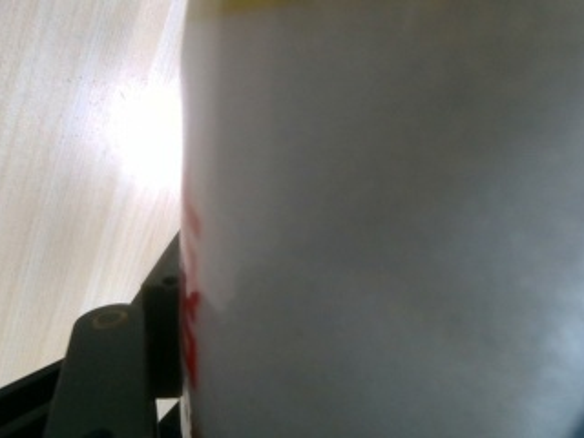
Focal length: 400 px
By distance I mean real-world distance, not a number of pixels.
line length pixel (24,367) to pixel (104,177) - 11.0 cm
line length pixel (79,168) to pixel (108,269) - 8.5 cm
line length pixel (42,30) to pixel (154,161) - 12.8 cm
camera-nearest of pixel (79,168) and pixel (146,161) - pixel (79,168)
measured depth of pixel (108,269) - 26.0 cm
